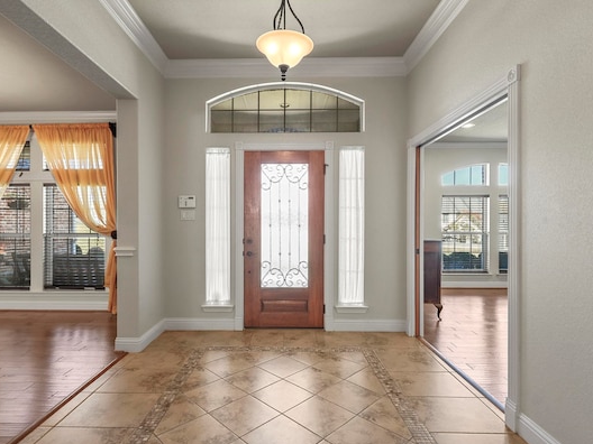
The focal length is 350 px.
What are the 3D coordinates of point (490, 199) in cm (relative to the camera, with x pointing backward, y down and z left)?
(-755, -48, -399)

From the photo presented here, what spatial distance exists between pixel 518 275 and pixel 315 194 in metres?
2.40

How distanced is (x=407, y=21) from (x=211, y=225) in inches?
116

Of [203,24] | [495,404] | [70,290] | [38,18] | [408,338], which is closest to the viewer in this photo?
[38,18]

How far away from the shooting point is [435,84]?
3.47 meters

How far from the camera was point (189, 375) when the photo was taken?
3.02 meters

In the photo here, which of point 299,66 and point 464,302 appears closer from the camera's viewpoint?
point 299,66

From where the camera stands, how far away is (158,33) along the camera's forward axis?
137 inches

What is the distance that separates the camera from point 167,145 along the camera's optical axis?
418 cm

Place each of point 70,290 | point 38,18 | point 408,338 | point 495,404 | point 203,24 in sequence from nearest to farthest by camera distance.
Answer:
1. point 38,18
2. point 495,404
3. point 203,24
4. point 408,338
5. point 70,290

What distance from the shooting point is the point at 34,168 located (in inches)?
204

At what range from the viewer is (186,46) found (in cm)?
374

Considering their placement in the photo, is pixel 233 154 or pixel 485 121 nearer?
pixel 233 154

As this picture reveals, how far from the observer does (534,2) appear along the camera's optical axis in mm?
2110

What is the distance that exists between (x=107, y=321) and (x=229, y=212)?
2.34 metres

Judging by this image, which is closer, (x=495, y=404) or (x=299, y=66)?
(x=495, y=404)

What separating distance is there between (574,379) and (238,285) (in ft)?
10.4

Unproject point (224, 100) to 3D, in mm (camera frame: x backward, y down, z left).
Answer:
(-4302, -1497, 896)

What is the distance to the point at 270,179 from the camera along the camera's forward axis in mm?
4257

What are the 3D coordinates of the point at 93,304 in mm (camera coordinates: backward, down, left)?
(-5214, 1253, 3083)

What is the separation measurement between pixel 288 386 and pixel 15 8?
10.1 ft

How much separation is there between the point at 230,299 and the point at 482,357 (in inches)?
107

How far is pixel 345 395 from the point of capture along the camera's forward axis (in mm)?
2730
